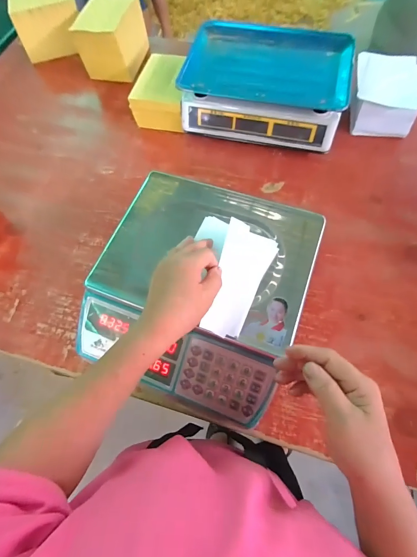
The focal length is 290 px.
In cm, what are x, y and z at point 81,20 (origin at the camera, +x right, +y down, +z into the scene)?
(-29.0, -58.6, 66.3)

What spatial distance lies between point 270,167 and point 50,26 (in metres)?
0.69

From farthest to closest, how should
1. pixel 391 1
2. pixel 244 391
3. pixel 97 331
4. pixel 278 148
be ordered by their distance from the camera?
pixel 391 1, pixel 278 148, pixel 97 331, pixel 244 391

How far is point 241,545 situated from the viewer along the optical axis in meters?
0.18

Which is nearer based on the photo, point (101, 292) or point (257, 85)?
point (101, 292)

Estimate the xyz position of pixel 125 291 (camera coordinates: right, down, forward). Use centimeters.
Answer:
(-12.0, 1.8, 41.9)

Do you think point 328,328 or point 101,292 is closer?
point 101,292

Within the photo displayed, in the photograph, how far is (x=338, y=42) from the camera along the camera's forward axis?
1.985ft

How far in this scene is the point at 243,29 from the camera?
63.9 centimetres

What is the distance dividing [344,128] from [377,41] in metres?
1.76

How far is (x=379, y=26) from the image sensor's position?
1751 mm

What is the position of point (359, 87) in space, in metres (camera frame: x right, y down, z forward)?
(0.304, -0.384, 0.586)

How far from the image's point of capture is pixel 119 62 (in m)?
0.70

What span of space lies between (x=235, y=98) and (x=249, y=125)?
0.190ft

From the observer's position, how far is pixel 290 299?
1.272ft

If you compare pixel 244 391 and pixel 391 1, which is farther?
pixel 391 1

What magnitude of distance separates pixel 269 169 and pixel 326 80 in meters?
0.19

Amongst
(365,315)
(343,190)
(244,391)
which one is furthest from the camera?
(343,190)

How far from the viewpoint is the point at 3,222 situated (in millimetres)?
613

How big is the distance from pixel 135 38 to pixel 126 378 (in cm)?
82.0

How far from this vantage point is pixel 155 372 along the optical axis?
16.39 inches

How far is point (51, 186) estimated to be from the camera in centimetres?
62.7

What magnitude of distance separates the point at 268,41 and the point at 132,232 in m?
0.54
